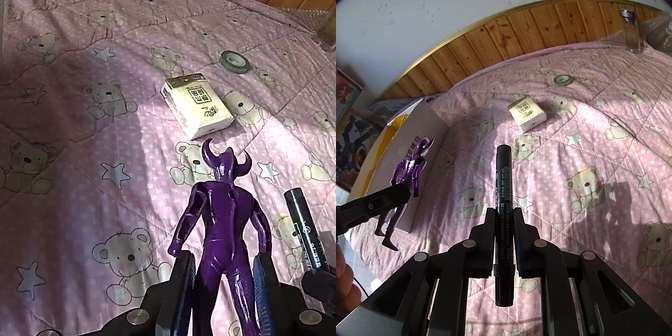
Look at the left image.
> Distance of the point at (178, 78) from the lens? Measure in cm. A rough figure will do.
Depth: 34 cm.
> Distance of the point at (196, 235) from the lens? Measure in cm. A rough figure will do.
Depth: 26 cm.
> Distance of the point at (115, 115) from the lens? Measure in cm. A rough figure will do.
Depth: 32 cm.
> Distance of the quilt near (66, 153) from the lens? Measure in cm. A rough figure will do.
Depth: 27 cm.
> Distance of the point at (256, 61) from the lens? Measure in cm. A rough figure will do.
Depth: 49 cm.
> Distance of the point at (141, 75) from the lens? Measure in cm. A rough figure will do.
Depth: 37 cm.
